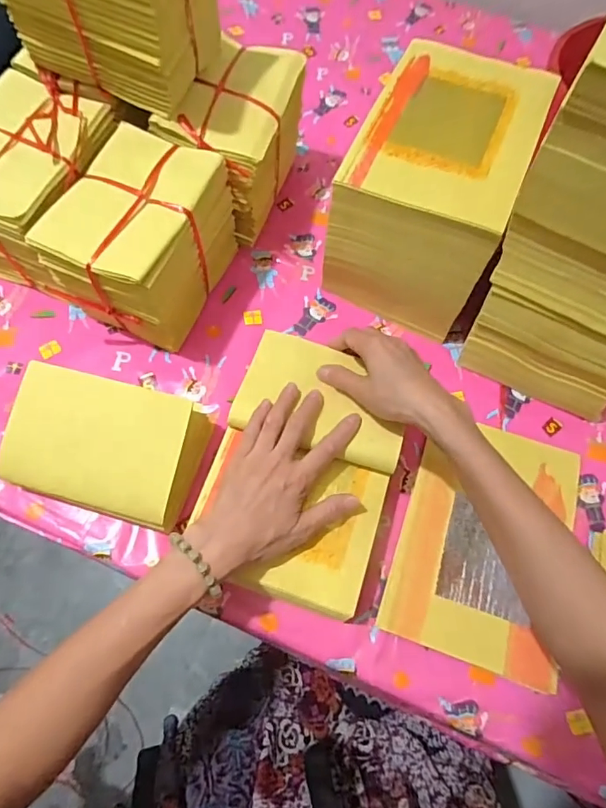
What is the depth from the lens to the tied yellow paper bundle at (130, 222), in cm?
50.6
